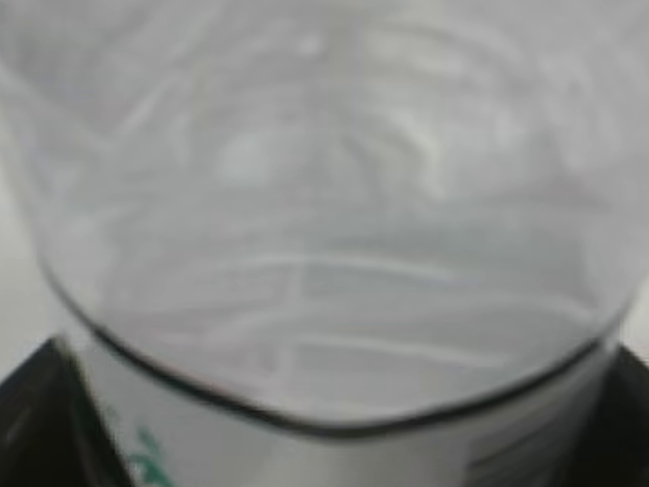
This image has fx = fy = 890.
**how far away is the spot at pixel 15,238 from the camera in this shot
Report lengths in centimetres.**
25.5 cm.

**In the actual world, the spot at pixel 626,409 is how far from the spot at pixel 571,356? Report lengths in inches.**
0.5 in.

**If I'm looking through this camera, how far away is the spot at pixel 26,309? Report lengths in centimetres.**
23.5 cm.

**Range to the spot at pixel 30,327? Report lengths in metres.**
0.231 m.

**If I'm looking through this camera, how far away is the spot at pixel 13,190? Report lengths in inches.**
10.5 in.

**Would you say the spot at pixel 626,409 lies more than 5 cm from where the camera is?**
Yes.

